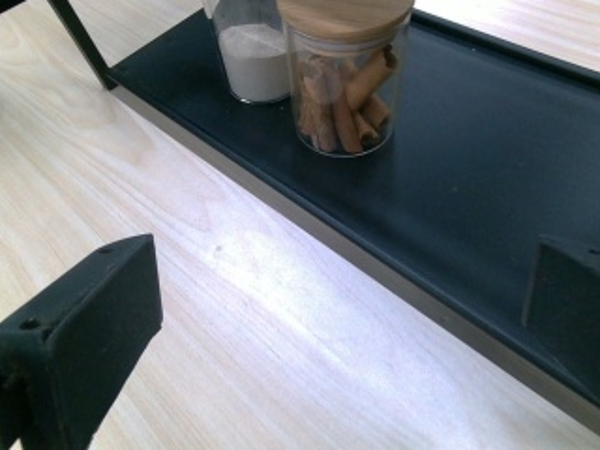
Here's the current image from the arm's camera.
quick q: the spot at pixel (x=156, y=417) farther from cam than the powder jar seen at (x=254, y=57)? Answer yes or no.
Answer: No.
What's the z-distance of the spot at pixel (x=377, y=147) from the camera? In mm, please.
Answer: About 252 mm.
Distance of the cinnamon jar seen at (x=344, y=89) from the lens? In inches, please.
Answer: About 8.4 in.
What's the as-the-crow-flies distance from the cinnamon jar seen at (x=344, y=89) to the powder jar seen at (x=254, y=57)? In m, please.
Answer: About 0.072 m.
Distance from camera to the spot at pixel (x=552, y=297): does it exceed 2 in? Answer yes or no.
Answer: Yes.
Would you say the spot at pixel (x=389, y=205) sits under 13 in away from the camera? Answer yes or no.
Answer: Yes.
